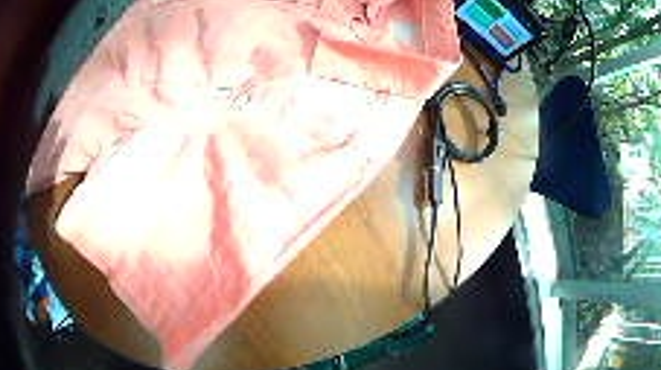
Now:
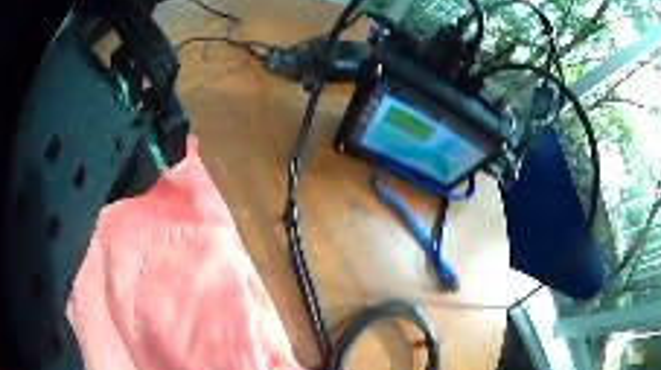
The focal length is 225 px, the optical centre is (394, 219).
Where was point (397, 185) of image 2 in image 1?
[474, 47]
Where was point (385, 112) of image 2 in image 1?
out of view
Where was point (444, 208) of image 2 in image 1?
[501, 76]
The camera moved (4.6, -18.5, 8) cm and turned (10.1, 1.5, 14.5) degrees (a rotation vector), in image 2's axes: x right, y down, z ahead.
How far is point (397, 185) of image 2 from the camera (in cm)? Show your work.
Match in image 1: (474, 47)
Lens distortion: too large to triangulate
Estimated depth ≈ 23.4 cm
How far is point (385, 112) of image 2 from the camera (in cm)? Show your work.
Match in image 1: out of view, so can't triangulate
Estimated depth ≈ 18.1 cm
